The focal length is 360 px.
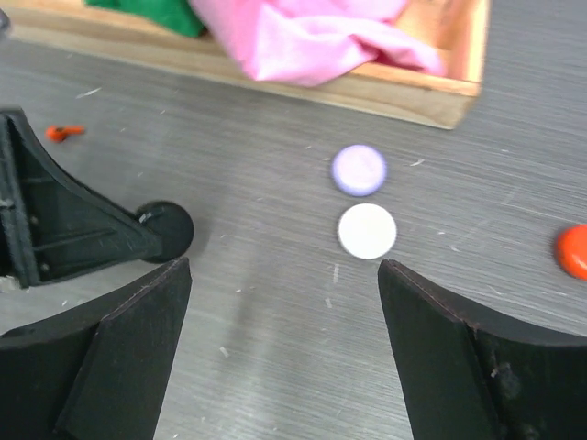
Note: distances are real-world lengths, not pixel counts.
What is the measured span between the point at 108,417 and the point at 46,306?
0.273 metres

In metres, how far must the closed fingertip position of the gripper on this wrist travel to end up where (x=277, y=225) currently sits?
0.179

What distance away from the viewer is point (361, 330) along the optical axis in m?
0.300

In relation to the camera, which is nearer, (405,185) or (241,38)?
(241,38)

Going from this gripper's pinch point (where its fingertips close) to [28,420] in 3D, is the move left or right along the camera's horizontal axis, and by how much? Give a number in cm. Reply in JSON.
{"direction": "left", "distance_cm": 4.3}

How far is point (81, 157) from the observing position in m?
0.347

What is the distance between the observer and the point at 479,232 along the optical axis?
12.90 inches

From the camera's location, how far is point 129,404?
95 mm

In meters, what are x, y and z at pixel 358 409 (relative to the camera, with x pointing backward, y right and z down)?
(-0.281, 0.055, 0.146)

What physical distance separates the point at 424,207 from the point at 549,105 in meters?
0.186

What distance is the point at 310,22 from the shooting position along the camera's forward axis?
30.7 centimetres

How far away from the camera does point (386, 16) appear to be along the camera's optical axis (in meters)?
0.359

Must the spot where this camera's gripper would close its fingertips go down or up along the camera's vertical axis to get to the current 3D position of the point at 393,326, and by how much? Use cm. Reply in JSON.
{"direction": "down", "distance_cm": 1.9}

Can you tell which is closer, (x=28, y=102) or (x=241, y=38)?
(x=241, y=38)

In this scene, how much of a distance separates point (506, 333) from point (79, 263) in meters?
0.234

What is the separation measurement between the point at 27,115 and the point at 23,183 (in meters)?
0.225

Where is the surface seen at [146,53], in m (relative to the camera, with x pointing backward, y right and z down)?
(-0.362, -0.144, -0.173)

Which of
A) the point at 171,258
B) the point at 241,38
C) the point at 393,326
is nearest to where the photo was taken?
the point at 393,326

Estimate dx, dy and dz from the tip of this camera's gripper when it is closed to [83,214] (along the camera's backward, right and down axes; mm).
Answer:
(-71, -124, -23)

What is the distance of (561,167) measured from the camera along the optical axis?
1.147 ft

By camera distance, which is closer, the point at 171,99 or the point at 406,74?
the point at 406,74

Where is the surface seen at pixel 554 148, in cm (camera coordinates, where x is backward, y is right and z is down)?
(-35.6, 26.6, -7.6)

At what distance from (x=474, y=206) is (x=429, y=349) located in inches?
11.00

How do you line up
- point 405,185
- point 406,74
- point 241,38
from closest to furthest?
point 241,38, point 406,74, point 405,185

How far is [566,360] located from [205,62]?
372 millimetres

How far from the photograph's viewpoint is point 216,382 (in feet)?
0.938

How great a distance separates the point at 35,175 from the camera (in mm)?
197
